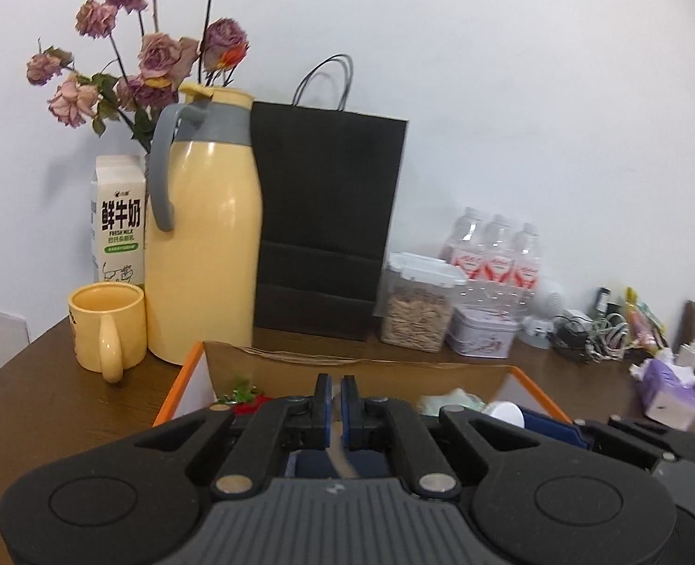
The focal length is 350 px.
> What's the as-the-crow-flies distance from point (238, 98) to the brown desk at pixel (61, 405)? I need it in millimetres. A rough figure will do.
372
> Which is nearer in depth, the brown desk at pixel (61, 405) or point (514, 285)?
brown desk at pixel (61, 405)
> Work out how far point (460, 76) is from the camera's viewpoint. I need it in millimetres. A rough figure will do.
527
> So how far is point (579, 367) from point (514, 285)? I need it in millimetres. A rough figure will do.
215
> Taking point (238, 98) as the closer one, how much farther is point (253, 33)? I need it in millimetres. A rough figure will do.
152
